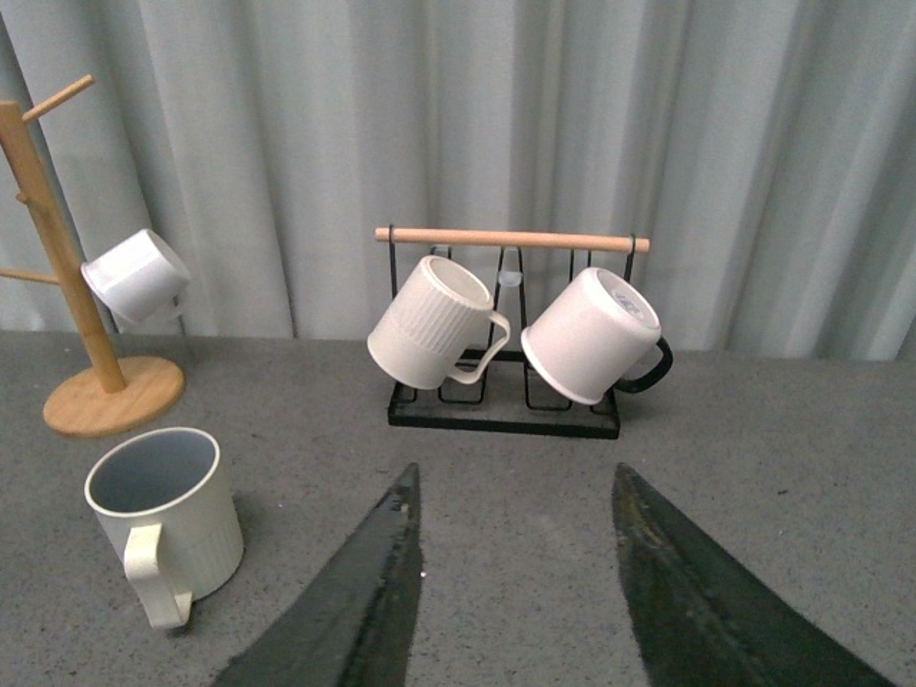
If the robot shifts sideways to the camera's left, does it go away from or toward the cup?
Answer: Toward.
Which direction, left or right, would a camera pan that heads toward the cup?
Answer: Left.
